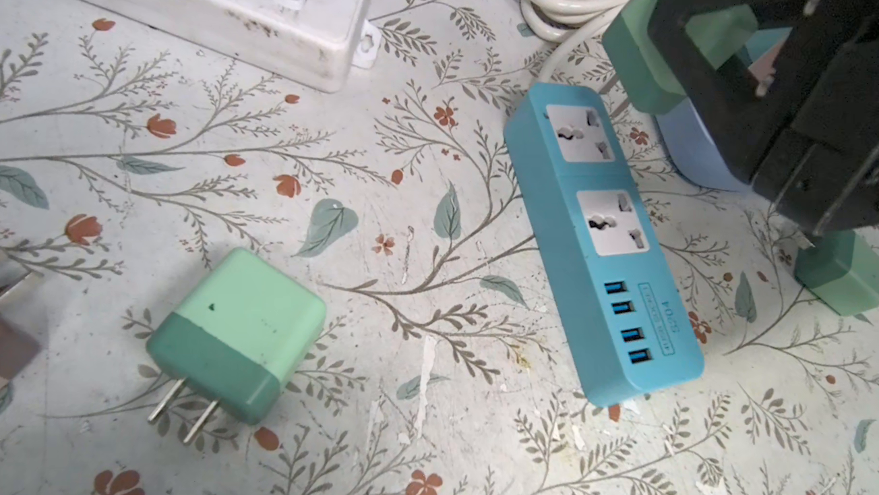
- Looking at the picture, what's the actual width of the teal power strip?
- Best guess: 2.2 inches.
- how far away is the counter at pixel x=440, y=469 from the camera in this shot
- Its depth is about 7.3 inches.
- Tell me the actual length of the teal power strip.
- 6.1 inches end to end.
